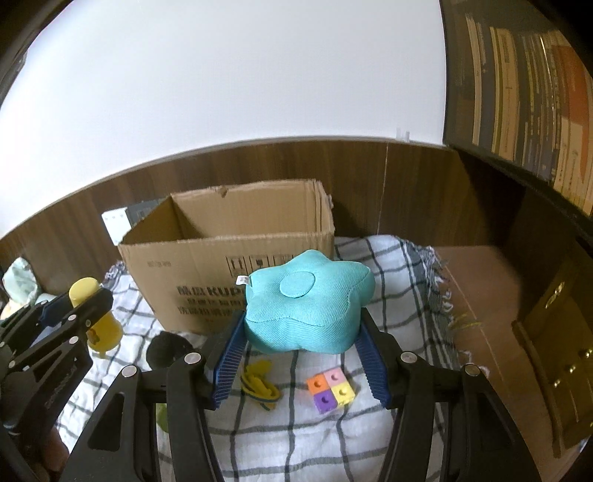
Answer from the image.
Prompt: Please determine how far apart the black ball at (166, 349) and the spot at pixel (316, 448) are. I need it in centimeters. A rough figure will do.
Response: 19 cm

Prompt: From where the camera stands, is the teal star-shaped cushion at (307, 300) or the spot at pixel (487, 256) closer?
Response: The teal star-shaped cushion at (307, 300) is closer.

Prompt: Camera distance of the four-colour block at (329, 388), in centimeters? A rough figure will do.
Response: I'd say 20 cm.

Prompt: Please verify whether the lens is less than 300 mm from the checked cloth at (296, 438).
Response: Yes

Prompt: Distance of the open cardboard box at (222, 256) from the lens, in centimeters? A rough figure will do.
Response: 19 cm.

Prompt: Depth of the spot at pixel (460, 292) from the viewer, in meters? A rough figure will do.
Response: About 0.32 m from the camera.

